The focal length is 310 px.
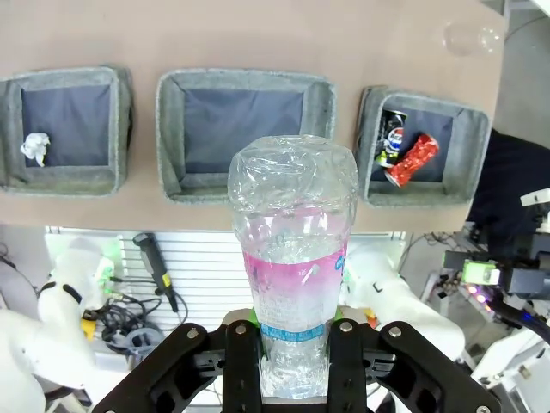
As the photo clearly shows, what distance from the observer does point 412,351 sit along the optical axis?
0.09 metres

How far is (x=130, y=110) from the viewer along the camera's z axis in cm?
48.7

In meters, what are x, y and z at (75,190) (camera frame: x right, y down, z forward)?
(-0.375, -0.039, 0.491)

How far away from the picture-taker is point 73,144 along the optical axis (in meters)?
0.50

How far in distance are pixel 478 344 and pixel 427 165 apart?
314.5 centimetres

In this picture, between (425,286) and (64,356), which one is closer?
(64,356)

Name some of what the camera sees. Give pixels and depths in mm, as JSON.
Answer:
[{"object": "bottle", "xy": [293, 249], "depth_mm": 91}]

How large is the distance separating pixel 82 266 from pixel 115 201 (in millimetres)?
246

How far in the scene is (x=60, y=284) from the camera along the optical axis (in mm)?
571

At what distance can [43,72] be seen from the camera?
36.9 cm

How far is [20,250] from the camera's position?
55.86 inches

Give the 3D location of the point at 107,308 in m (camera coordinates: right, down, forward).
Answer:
(-0.516, 0.294, 0.817)

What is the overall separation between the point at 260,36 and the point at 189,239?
0.52m

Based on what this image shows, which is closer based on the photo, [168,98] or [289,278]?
[289,278]

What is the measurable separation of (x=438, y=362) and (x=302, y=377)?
0.06 metres

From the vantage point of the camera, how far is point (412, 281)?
6.609 feet

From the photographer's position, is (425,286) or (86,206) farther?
(425,286)

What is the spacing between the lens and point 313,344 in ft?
0.36
